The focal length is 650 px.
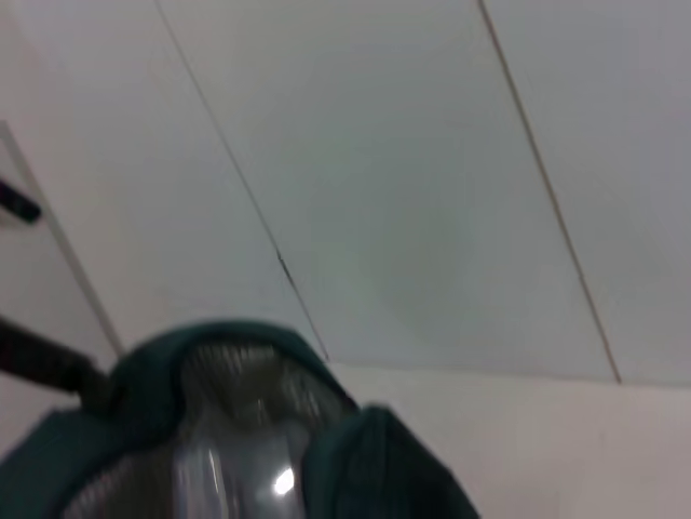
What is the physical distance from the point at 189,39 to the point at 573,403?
0.528 metres

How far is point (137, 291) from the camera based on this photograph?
1.245 m

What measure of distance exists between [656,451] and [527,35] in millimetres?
282

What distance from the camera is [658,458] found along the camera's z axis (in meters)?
0.419

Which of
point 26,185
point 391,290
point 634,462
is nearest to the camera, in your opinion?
point 634,462

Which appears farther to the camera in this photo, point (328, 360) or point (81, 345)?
point (81, 345)

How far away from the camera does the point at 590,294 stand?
48.9 centimetres

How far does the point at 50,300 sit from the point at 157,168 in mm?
711

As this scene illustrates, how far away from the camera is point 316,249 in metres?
0.718

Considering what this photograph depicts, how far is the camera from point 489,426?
21.10 inches

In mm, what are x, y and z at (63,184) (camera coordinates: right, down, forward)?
(-573, -155, 1303)

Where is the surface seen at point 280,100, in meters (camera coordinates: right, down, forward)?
(-0.071, -0.159, 0.642)

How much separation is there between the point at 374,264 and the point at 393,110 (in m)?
0.172

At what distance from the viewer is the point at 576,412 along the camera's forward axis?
1.630 ft

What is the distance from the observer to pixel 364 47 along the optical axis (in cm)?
53.2

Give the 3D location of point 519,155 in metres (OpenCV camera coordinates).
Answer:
(0.121, -0.078, 0.475)

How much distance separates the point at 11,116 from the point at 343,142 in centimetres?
103.0

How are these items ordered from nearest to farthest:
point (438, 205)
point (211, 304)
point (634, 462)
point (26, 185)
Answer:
point (634, 462), point (438, 205), point (211, 304), point (26, 185)

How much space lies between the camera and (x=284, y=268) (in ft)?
2.578

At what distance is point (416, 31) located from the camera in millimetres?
489

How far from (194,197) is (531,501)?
58.6 cm

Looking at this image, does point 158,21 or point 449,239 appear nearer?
point 449,239

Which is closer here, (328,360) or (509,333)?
(509,333)
